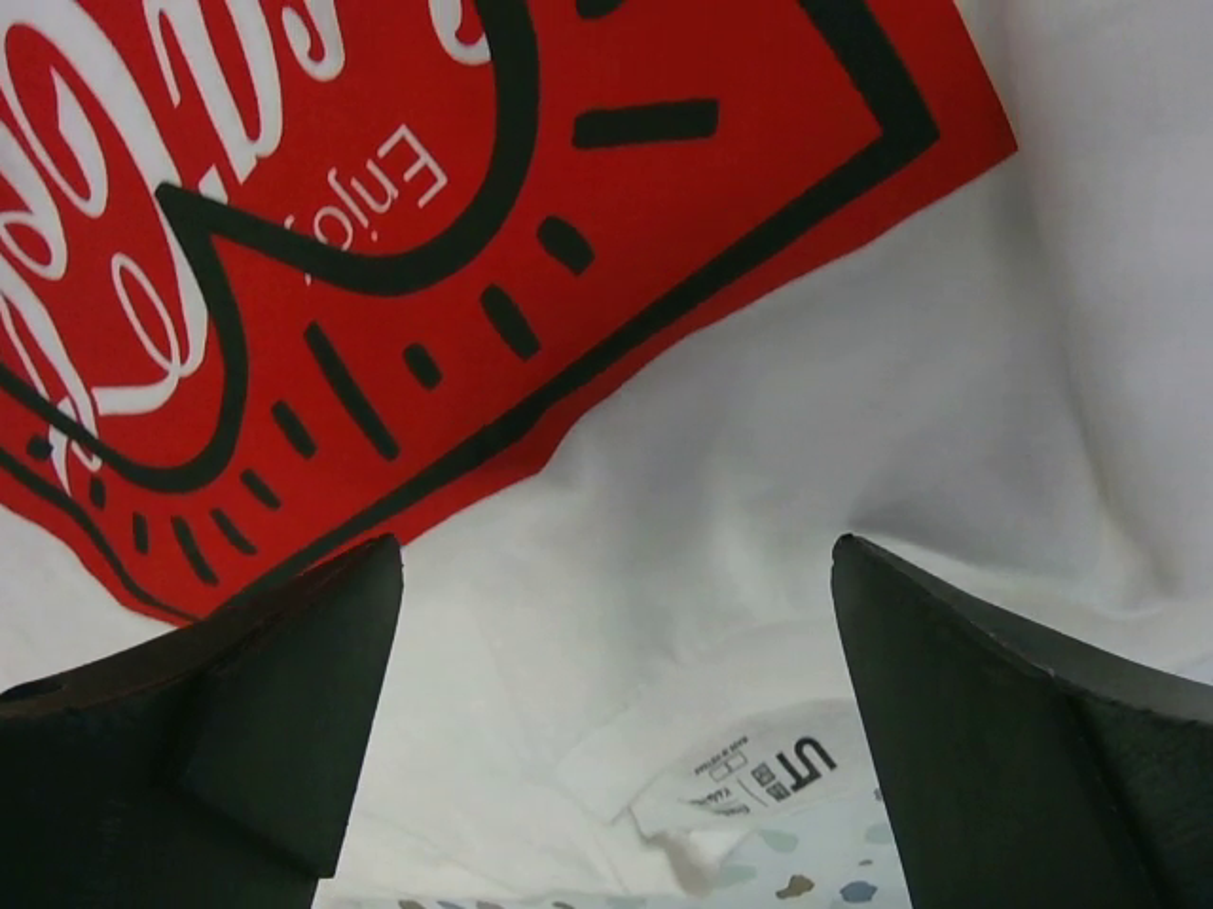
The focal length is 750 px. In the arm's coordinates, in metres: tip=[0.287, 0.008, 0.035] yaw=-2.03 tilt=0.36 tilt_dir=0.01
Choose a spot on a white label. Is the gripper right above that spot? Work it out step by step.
White label: pixel (789, 758)
Spot straight below the gripper: (638, 474)
Gap right in the image ≈ 0.045 m
Gap up in the image ≈ -0.087 m
Image right, in the arm's axes = (cos(yaw), sin(yaw)) = (cos(-2.03), sin(-2.03)) = (-0.443, -0.896)
Image up, in the arm's axes = (-sin(yaw), cos(yaw)) = (0.896, -0.443)
Move = gap right × image right + gap up × image up = 0.045 × (-0.443, -0.896) + (-0.087) × (0.896, -0.443) = (-0.098, -0.002) m
Goal = tip + move = (0.287, 0.008) + (-0.098, -0.002) = (0.189, 0.006) m
Length of the move = √((-0.098)² + (-0.002)²) = 0.098 m
Lined up (within 0.02 m)? 0.098 ≥ 0.02, so no
